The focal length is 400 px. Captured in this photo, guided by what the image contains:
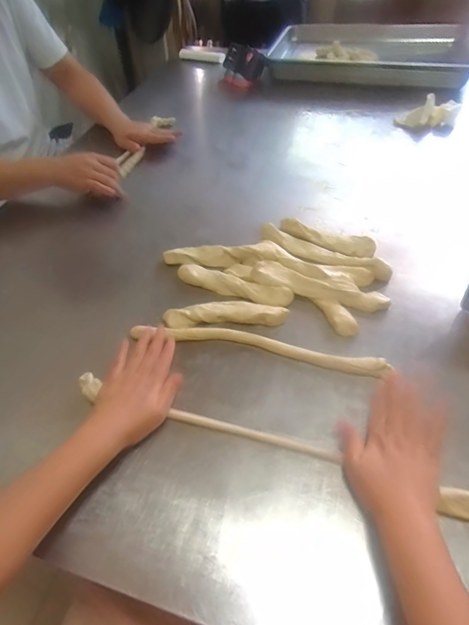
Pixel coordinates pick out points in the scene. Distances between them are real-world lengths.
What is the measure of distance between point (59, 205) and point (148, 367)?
49.2 cm

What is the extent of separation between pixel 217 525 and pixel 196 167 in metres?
0.731

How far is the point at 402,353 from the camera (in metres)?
0.564

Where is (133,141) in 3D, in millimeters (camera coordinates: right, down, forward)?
(-232, -391, 902)

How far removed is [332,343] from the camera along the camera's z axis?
1.942 feet

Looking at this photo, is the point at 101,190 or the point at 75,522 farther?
the point at 101,190

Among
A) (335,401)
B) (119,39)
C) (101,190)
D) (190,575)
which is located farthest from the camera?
(119,39)

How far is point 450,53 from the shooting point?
1357mm

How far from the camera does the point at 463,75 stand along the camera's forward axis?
43.92 inches

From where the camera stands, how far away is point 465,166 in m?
0.906

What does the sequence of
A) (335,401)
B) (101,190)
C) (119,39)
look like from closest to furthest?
(335,401) → (101,190) → (119,39)

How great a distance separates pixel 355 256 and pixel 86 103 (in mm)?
755

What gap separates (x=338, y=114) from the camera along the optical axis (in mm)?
1070

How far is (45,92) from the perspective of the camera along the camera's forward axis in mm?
1312

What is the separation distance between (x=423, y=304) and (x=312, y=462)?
12.17 inches

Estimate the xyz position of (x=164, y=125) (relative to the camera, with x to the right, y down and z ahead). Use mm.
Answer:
(-178, -477, 1007)

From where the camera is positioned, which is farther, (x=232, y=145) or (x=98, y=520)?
(x=232, y=145)

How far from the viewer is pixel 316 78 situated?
1.181 m

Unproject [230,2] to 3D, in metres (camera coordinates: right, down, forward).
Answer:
(-0.015, -1.272, 1.623)

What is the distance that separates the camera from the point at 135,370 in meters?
0.526

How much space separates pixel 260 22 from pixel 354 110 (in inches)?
36.09

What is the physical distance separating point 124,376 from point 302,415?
0.237m

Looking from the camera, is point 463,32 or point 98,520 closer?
point 98,520
